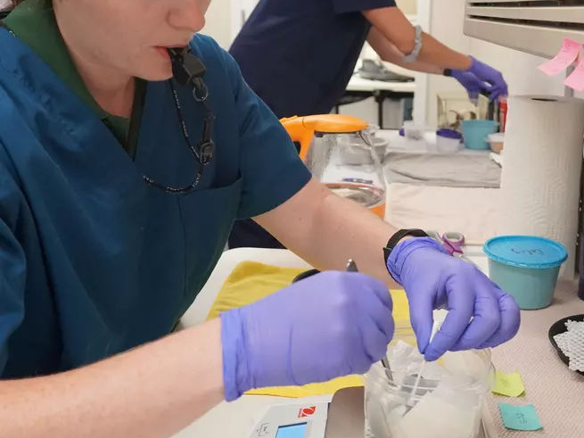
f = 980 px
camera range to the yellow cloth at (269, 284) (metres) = 1.39
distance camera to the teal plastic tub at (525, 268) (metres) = 1.34
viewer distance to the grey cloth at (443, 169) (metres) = 2.05
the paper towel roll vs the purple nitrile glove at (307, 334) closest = purple nitrile glove
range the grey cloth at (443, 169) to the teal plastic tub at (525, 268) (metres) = 0.72
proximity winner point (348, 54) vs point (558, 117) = point (558, 117)
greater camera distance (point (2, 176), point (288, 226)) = point (288, 226)
